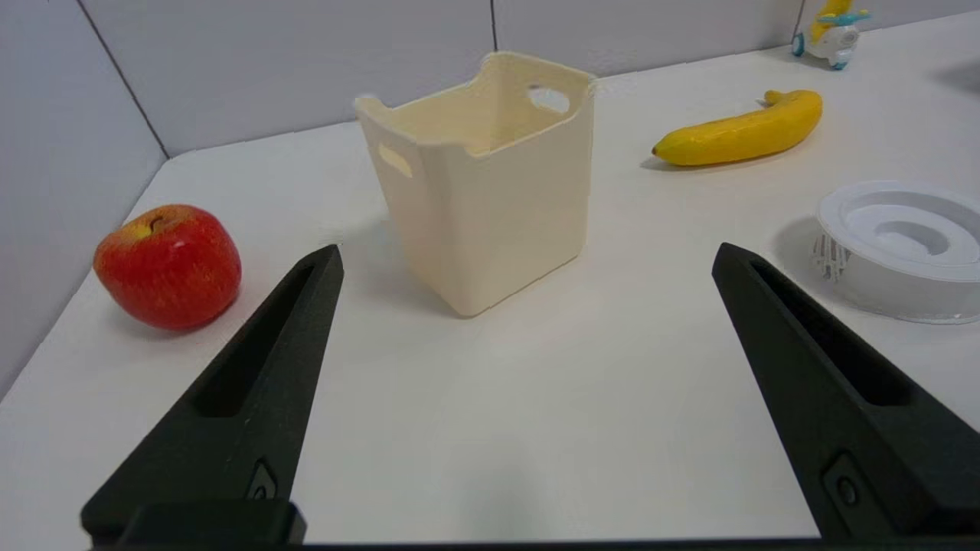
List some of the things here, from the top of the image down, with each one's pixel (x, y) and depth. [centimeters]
- small toy vehicle: [833, 36]; 56.7 cm
- yellow banana: [788, 119]; 41.7 cm
- beige plastic bin: [485, 180]; 26.1 cm
- white round plastic container: [899, 250]; 30.1 cm
- red apple: [174, 266]; 30.0 cm

